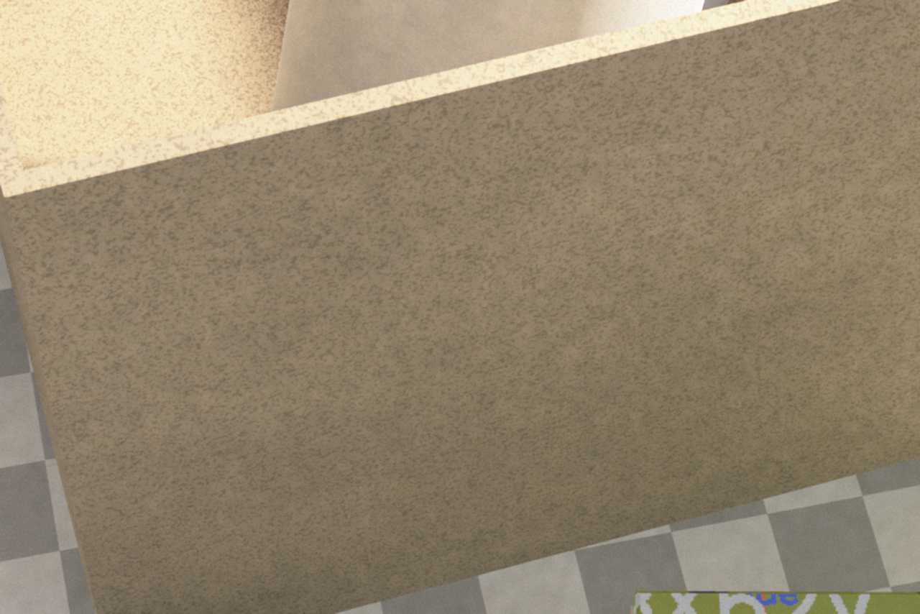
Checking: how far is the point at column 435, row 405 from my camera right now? 21.4 inches
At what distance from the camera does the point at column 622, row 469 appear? 23.8 inches
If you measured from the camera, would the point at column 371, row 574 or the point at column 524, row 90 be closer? the point at column 524, row 90
